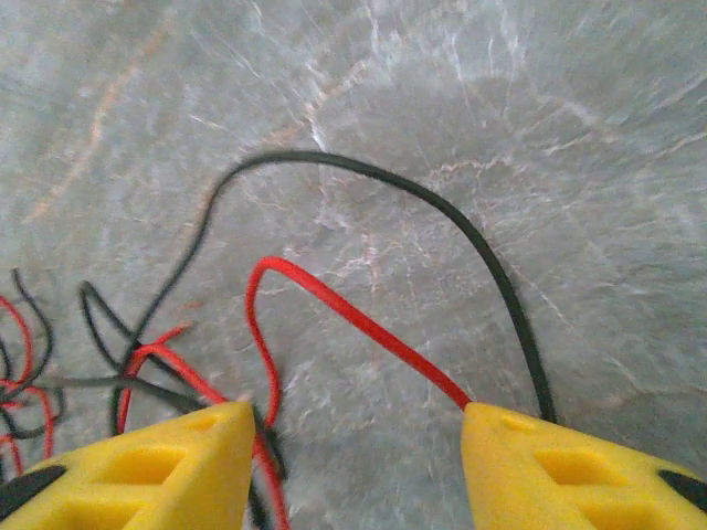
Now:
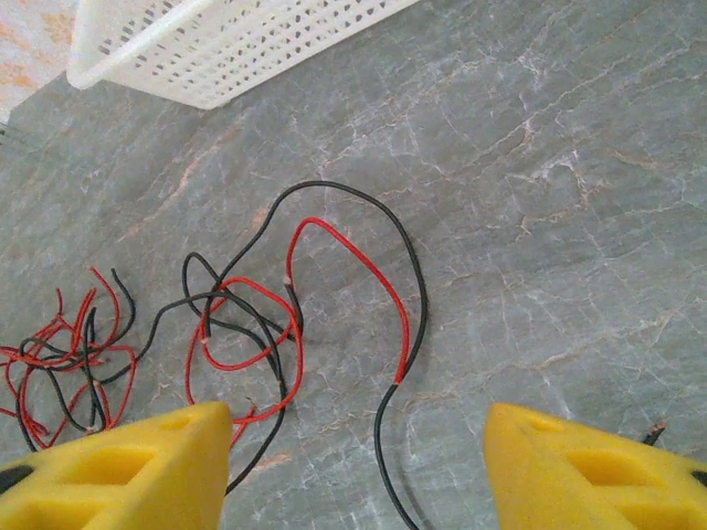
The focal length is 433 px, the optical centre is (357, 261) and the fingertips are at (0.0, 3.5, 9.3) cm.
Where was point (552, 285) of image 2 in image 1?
out of view
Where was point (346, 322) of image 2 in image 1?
[369, 432]
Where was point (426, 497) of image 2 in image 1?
out of view
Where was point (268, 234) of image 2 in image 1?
[226, 235]
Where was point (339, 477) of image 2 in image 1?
out of view
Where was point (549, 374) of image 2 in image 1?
out of view
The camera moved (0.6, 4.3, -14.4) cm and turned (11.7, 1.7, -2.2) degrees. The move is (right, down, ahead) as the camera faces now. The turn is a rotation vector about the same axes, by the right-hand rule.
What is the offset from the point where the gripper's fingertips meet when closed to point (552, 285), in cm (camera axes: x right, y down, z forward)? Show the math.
Same point in image 1: out of view, so can't triangulate
Depth ≈ 21.1 cm
Right of the camera = (x - centre x) × depth / focal length = (552 - 357) × 21.1 / 433 = 9.5 cm
Down from the camera = (y - centre y) × depth / focal length = (285 - 261) × 21.1 / 433 = 1.2 cm
Offset = (right, down, depth) - fingertips = (9.5, 1.2, 21.1) - (0.0, 3.5, 9.3) = (9.5, -2.3, 11.8) cm
Between the fingers? no
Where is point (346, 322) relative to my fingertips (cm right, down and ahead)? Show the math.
Same point in image 1: (369, 432)
Lens distortion: small
Corrected for the turn = (369, 432) rotated by (-11.7, -1.7, 2.2) degrees = (348, 545)
Disparity in y = 545 - 322 = 223 px
Pixels from centre = 545 - 261 = 284 px
Depth = (focal length × move down - pixels from centre × move ahead) / disparity = (433 × 4.3 - 284 × (-14.4)) / 223 = (1861.9 - (-4089.6)) / 223 = 5951.5 / 223 = 26.7 cm
Right of the camera = (x - centre x) × depth / focal length = (346 - 357) × 26.7 / 433 = -0.7 cm
Down from the camera = (y - centre y) × depth / focal length = (322 - 261) × 26.7 / 433 = 3.8 cm
Offset = (right, down, depth) - fingertips = (-0.7, 3.8, 26.7) - (0.0, 3.5, 9.3) = (-0.7, 0.3, 17.4) cm
Between the fingers? no
